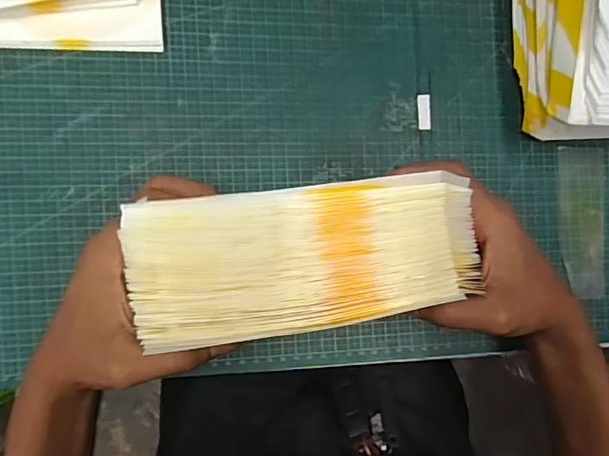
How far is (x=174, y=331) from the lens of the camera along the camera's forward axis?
275 mm

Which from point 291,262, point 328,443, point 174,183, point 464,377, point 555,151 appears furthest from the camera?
point 464,377

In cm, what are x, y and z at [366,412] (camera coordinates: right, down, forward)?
(6.1, 18.0, 48.5)

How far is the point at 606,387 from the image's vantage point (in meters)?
0.325

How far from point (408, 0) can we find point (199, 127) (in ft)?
0.627

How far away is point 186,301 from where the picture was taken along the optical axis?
0.914 ft

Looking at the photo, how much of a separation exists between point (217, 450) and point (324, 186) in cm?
28.0

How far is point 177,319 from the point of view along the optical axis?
0.908 feet

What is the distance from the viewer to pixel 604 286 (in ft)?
1.325

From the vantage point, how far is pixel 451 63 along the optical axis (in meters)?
0.415

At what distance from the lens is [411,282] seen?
0.284 m

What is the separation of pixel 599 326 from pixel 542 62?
21.6 centimetres

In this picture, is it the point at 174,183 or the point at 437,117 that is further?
the point at 437,117

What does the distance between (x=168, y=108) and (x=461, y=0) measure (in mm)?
244

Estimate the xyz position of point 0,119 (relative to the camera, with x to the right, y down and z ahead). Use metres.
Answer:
(-0.205, -0.072, 0.392)

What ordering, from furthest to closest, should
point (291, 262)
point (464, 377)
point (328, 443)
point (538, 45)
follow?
point (464, 377) → point (328, 443) → point (538, 45) → point (291, 262)

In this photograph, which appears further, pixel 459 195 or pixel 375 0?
pixel 375 0

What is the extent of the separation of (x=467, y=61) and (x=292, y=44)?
0.455 feet

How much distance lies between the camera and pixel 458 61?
0.415 meters

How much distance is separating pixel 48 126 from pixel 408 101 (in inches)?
10.28

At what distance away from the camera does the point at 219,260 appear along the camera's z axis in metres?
0.282

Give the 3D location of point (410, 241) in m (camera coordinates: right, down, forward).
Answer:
(0.060, 0.008, 0.286)
